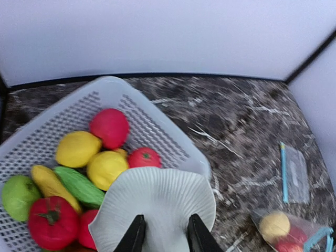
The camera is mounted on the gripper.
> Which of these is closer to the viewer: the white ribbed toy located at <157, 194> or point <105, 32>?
white ribbed toy located at <157, 194>
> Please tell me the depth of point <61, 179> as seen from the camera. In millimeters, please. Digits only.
254
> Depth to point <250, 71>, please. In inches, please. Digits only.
23.5
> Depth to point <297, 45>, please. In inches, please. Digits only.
19.3
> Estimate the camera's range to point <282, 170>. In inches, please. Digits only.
18.4
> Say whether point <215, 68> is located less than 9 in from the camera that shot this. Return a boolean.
false
